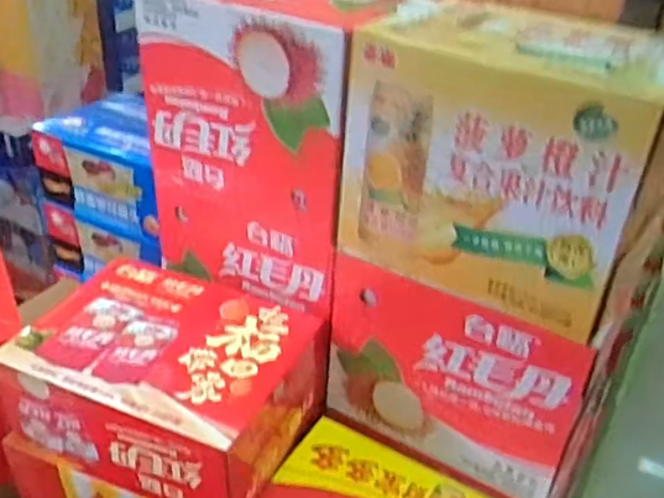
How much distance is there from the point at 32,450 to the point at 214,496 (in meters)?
0.240

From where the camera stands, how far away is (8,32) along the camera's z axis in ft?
6.896

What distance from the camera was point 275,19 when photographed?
0.622 m

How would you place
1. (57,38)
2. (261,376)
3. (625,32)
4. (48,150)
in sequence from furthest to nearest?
(57,38) → (48,150) → (261,376) → (625,32)

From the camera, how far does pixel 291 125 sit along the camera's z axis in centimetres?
66.3

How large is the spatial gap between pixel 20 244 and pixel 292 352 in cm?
209.4

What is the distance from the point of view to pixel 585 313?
0.561 metres

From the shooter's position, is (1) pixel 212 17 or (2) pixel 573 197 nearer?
(2) pixel 573 197

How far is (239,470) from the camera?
63.2 cm

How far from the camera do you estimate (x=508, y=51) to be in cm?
55.1

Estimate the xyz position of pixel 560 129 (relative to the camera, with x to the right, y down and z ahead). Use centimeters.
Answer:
(16.5, -8.6, 50.5)

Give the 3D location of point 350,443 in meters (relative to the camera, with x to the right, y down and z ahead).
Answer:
(0.020, 0.214, 0.758)

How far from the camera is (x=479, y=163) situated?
0.563 m

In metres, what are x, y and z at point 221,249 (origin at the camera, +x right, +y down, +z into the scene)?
(-0.128, 0.000, 0.807)

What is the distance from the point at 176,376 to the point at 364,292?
201 millimetres

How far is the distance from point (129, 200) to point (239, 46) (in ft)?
1.632

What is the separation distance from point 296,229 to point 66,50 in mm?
1748

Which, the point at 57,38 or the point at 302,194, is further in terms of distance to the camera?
the point at 57,38

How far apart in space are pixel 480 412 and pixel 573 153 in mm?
284

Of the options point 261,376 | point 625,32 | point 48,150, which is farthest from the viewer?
point 48,150

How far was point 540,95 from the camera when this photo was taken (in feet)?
1.657

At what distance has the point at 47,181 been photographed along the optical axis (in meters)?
1.170

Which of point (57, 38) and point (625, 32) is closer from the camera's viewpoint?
point (625, 32)
